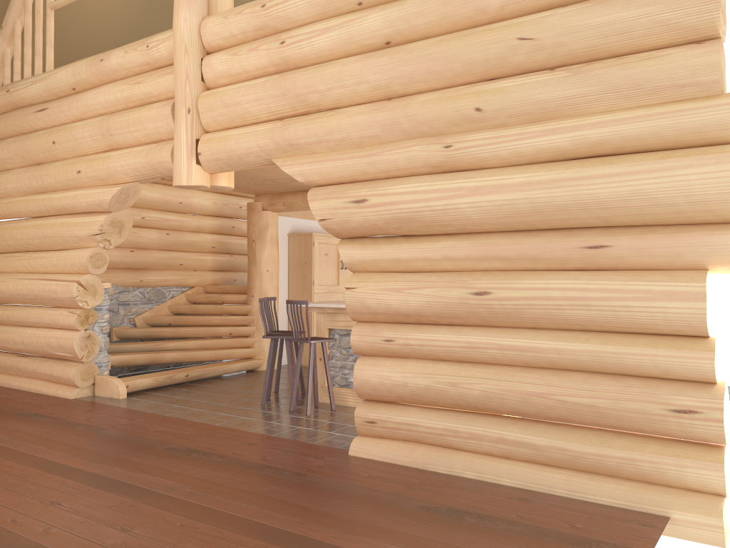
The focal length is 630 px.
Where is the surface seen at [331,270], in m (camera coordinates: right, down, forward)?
(-0.63, -0.07, 11.85)

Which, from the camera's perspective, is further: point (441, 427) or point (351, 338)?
point (351, 338)

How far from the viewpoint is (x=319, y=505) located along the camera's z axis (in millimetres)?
4359

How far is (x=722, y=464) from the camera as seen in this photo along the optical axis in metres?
4.08

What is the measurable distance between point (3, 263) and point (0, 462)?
16.6 feet

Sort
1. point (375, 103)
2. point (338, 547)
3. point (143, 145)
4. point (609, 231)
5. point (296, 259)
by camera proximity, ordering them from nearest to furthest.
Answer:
point (338, 547) → point (609, 231) → point (375, 103) → point (143, 145) → point (296, 259)

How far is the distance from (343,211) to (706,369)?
3142mm

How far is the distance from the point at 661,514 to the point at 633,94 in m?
2.86

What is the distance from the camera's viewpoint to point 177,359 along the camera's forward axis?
970 cm

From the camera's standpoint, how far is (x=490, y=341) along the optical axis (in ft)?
16.4

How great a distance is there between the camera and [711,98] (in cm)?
420

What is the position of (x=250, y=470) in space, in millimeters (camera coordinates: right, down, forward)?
(-933, 1601, 5154)

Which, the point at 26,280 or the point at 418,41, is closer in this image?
the point at 418,41

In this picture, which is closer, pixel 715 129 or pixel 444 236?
pixel 715 129

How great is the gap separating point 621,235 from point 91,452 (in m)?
4.82

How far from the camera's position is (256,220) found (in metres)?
11.0

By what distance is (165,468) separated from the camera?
5.21m

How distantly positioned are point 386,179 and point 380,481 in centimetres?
258

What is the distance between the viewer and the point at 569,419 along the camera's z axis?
4.66 meters

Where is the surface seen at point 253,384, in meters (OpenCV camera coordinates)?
(-1.66, 1.64, 9.43)

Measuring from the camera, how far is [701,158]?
414cm

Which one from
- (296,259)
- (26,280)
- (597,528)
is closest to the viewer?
(597,528)

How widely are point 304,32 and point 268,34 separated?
58 cm
